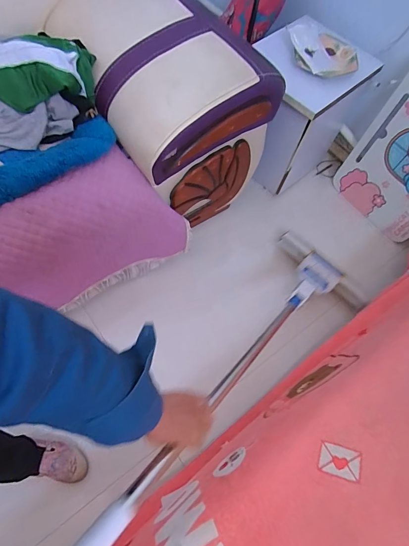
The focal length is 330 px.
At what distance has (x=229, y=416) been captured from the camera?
1.057 m

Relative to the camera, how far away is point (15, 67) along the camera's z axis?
83.6cm

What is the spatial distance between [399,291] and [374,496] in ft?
1.879

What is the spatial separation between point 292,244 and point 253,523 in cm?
87.6

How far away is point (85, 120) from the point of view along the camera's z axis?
0.904 metres

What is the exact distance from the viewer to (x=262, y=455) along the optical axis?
67.7 cm

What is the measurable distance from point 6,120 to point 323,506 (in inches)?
44.46

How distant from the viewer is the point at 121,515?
0.399 m

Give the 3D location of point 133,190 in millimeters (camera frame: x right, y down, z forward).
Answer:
(-192, -222, 897)

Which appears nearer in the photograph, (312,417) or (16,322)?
(16,322)

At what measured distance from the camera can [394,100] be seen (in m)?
1.127

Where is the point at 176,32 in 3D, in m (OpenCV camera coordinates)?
(-0.075, -0.633, 0.877)

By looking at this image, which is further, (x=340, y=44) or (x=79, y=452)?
(x=340, y=44)

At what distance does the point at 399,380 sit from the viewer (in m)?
0.726

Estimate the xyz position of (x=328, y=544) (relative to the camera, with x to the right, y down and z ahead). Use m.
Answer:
(0.218, 0.476, 0.585)

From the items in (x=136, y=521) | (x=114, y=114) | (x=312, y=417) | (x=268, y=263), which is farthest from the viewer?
(x=268, y=263)

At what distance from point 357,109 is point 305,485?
1.248 metres

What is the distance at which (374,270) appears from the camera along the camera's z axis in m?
1.347

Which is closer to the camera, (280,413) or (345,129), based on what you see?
(280,413)

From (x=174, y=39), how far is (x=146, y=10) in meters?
0.334

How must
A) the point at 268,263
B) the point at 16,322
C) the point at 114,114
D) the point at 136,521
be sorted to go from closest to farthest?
1. the point at 16,322
2. the point at 136,521
3. the point at 114,114
4. the point at 268,263

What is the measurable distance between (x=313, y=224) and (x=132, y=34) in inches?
39.87

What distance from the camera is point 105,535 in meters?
0.379
